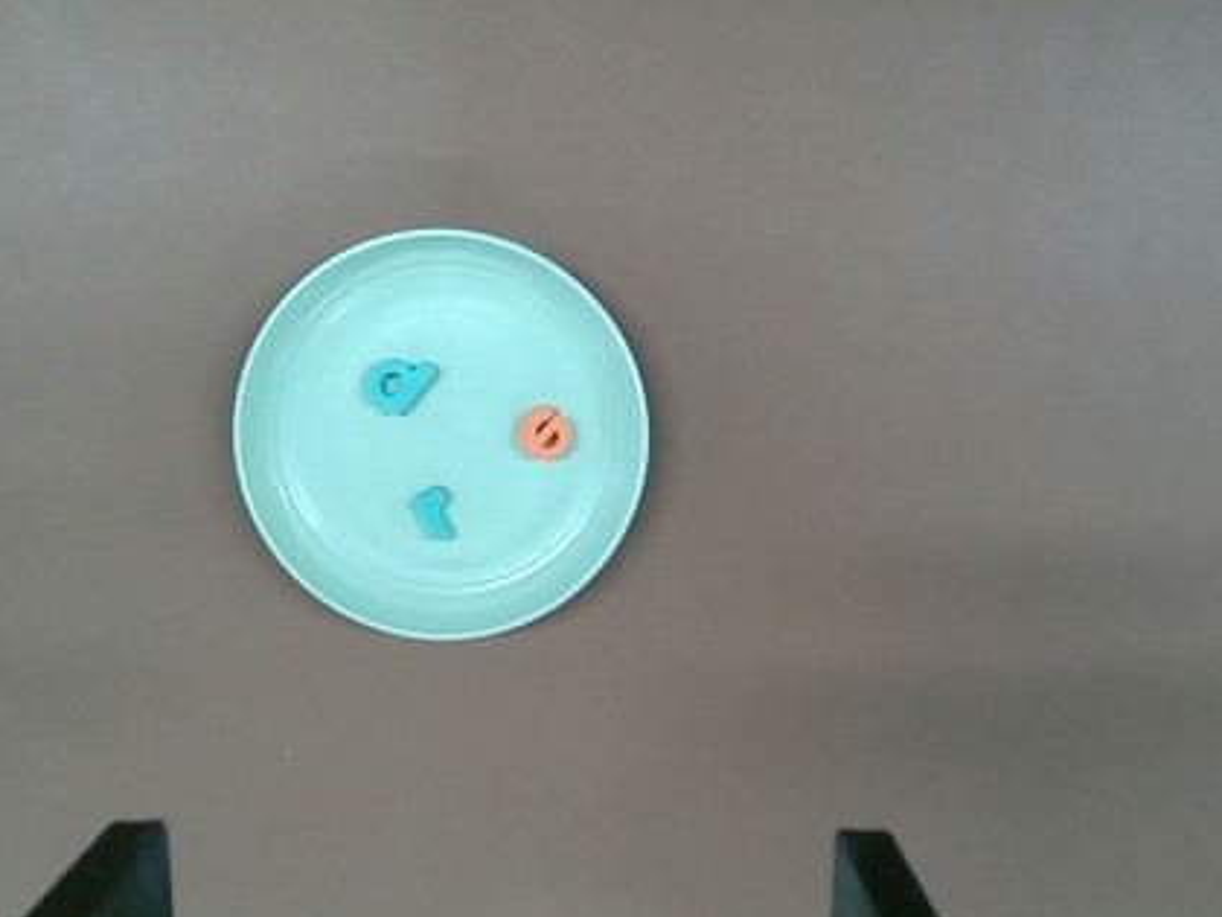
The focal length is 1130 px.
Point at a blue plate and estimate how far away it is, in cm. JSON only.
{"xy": [400, 490], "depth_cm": 56.2}
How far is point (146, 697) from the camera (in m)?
0.58
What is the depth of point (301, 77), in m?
0.54
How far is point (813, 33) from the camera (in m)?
0.54
